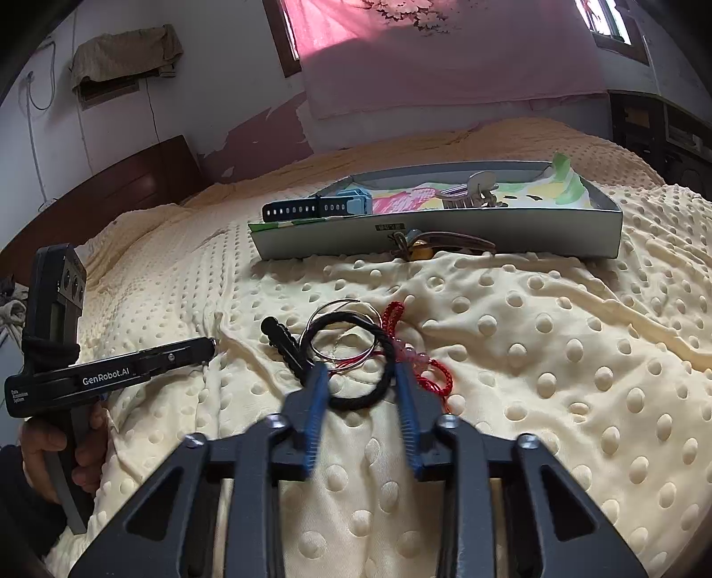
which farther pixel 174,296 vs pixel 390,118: Pixel 390,118.
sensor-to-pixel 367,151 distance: 101.2 cm.
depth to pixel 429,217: 17.9 cm.
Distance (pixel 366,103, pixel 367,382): 122.5 cm.
